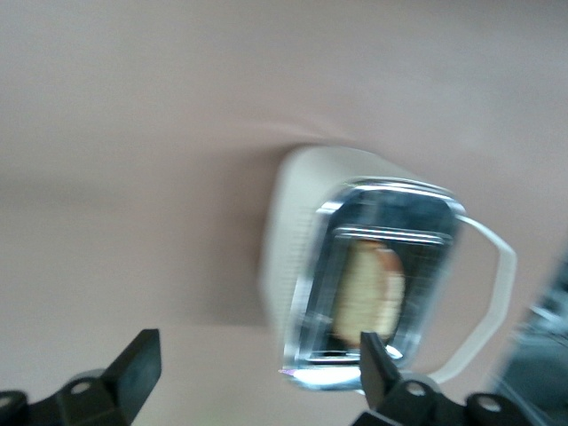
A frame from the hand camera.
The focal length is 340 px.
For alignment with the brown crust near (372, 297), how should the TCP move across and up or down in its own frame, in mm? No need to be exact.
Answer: right 92 / down 36
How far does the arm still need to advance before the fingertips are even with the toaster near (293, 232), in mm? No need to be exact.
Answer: 219
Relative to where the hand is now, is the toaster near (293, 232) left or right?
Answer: right
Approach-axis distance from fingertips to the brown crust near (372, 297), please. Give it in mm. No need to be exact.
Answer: 151
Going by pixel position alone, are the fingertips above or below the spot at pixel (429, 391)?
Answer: above
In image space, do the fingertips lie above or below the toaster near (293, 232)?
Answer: below
